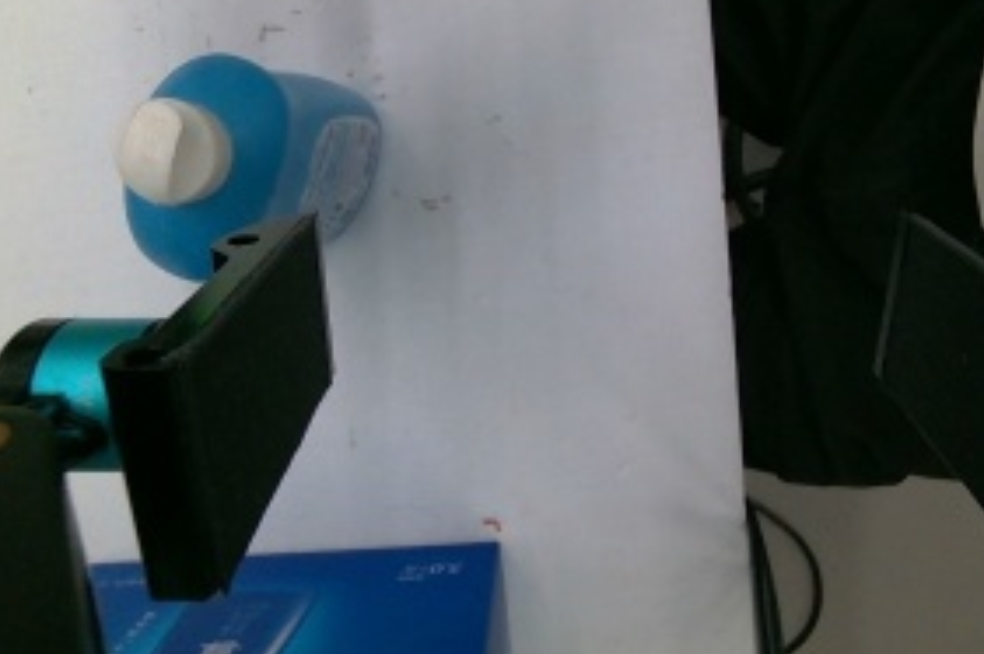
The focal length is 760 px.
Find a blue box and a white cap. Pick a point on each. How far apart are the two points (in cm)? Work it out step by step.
Blue box: at (407, 599), depth ≈ 38.5 cm
White cap: at (176, 152), depth ≈ 22.7 cm
Difference across the image ≈ 21.3 cm
Depth difference = 38.5 - 22.7 = 15.8 cm
Distance = √(difference across the image² + depth difference²) = √(21.3² + 15.8²) = 26.5 cm
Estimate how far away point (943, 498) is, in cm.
110.2
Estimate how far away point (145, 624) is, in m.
0.378
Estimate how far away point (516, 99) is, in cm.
42.0
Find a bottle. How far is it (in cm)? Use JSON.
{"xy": [246, 145], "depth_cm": 25.3}
